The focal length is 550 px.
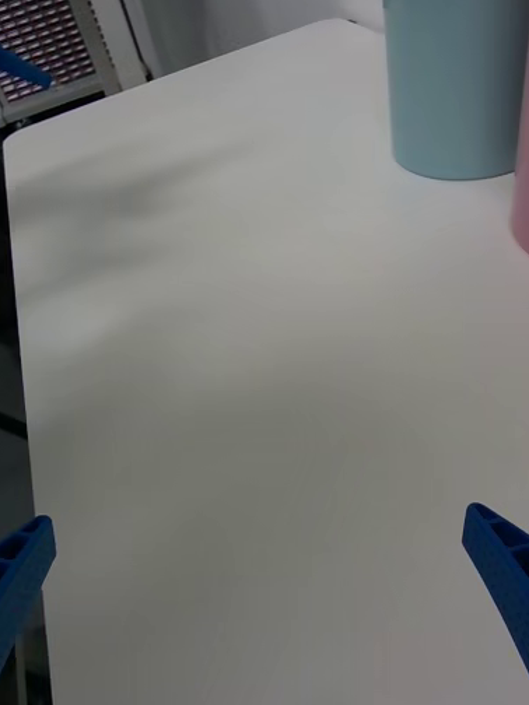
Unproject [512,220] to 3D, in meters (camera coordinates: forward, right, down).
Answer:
(0.448, 0.200, -0.107)

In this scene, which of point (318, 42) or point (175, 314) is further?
point (318, 42)

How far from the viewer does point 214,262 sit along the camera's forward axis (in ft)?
1.679

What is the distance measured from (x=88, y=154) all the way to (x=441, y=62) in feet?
1.618

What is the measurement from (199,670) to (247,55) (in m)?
0.922

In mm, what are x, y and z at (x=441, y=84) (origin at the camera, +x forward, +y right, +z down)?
(471, 149, -226)

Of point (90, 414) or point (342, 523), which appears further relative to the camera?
point (90, 414)

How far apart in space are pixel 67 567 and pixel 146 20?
3024mm

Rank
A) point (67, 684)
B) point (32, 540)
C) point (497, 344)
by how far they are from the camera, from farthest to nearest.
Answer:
point (497, 344) → point (67, 684) → point (32, 540)

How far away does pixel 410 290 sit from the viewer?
43.1 cm

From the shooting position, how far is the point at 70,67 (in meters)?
3.170

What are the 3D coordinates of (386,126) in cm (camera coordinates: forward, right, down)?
(63.5, 13.9, -25.7)

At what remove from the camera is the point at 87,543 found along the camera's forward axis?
0.328m

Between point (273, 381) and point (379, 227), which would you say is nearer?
point (273, 381)

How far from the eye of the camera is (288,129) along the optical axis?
0.683m

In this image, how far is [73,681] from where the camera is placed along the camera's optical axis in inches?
10.71

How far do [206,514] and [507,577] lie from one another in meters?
0.236

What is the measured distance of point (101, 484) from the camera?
1.174 feet

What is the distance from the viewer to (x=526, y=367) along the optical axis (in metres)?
0.356

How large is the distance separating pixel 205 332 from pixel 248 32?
4.348 feet

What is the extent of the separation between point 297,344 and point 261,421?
0.241ft

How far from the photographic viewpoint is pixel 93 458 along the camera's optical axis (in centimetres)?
37.5

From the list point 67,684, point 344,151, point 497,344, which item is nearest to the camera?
point 67,684
